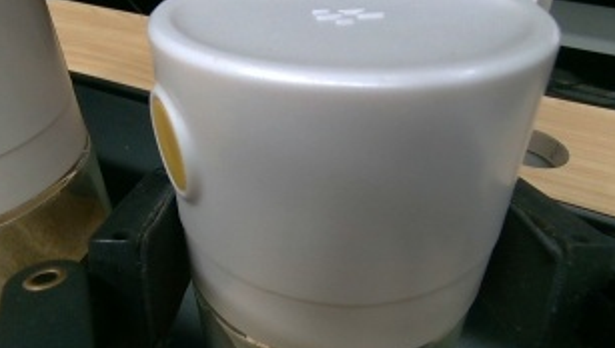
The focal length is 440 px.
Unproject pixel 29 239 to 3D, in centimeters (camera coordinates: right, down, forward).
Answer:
(-6.9, 1.6, 10.5)

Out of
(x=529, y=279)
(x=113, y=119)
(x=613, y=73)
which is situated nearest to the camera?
(x=529, y=279)

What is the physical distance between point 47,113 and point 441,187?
0.091 m

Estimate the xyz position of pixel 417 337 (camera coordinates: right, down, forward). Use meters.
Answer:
(0.016, 0.023, 0.064)

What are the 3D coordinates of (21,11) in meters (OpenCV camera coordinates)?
(-0.059, -0.034, 0.086)

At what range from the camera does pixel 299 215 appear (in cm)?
4.8

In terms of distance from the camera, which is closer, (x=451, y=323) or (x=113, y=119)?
(x=451, y=323)

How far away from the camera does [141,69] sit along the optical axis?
1.182 feet

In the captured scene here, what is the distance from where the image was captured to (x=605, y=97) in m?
1.674

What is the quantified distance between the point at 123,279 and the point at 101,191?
5.8cm

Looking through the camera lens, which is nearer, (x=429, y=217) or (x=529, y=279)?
(x=429, y=217)

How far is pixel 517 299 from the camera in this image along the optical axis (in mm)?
75

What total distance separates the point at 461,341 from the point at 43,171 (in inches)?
6.00

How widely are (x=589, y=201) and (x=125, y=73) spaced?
0.344 m

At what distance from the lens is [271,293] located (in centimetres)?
5.7

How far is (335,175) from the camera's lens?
4.5cm

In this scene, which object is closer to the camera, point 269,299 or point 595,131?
point 269,299

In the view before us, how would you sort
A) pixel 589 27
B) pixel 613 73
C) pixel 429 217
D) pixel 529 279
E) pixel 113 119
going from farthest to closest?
pixel 613 73
pixel 589 27
pixel 113 119
pixel 529 279
pixel 429 217

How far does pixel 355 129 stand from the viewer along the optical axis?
0.041 m

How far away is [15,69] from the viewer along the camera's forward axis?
0.283 ft

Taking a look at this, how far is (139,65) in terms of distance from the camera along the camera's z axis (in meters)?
0.367

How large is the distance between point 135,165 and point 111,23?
281mm

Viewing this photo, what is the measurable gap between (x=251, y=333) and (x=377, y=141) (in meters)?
0.037
